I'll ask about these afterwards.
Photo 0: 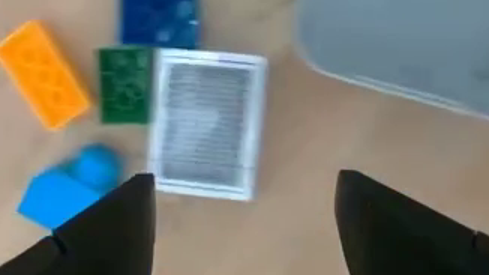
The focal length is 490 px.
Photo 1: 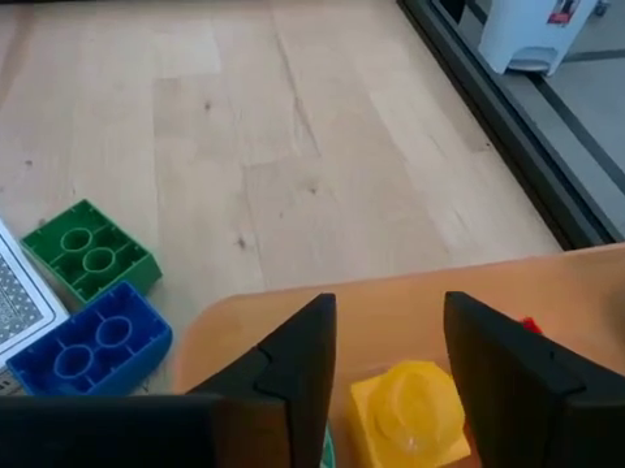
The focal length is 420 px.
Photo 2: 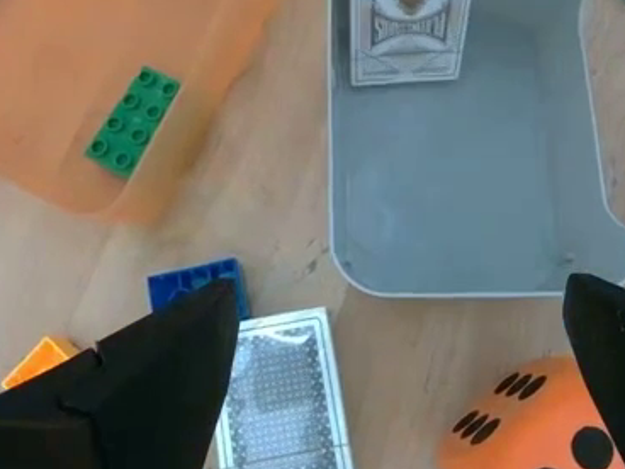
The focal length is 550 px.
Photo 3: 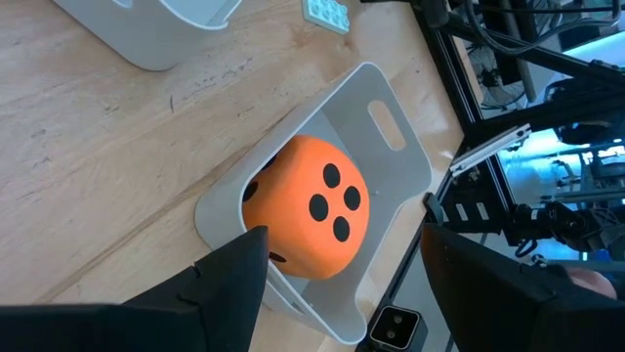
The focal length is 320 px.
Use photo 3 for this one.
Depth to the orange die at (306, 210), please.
0.191 m

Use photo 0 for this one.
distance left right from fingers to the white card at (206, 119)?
0.006 m left

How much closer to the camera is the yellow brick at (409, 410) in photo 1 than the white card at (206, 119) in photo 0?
0.180 m

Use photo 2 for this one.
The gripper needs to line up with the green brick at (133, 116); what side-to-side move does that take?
0.135 m left

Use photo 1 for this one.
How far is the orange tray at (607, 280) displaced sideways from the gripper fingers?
0.092 m right

